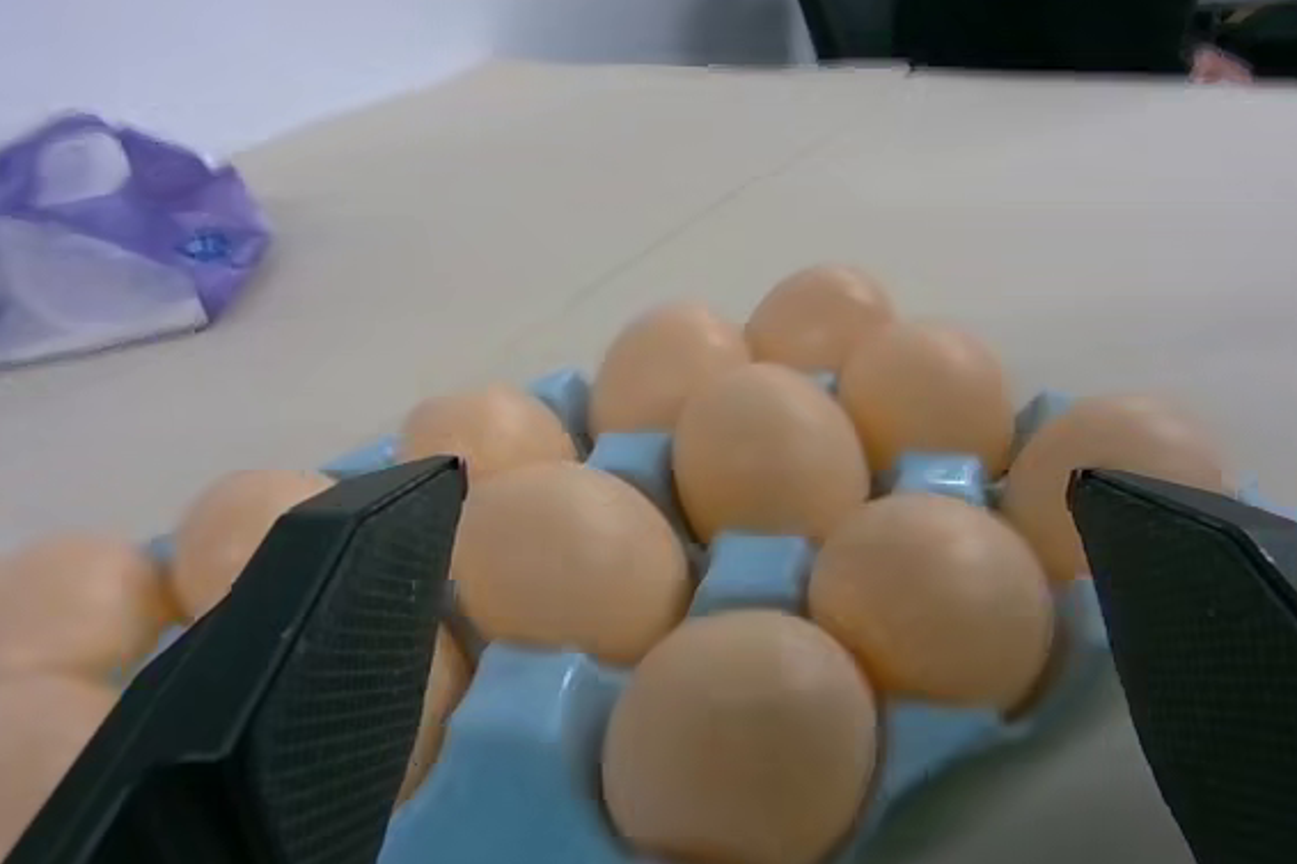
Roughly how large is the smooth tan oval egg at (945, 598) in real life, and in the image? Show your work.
True size ≈ 4.1 cm
Endpoints: (811, 577), (1053, 616)
Size in pixels = √((1053 - 811)² + (616 - 577)²) = 245 px
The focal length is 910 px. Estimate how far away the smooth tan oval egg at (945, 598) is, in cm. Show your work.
Distance from the camera = focal length × true size / size in pixels = 910 × 4.1 / 245 = 15.2 cm
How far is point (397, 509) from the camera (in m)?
0.083
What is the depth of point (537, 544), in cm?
16.1
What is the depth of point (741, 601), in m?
0.163
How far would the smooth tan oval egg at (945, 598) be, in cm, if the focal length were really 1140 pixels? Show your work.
Distance from the camera = focal length × true size / size in pixels = 1140 × 4.1 / 245 = 19.1 cm
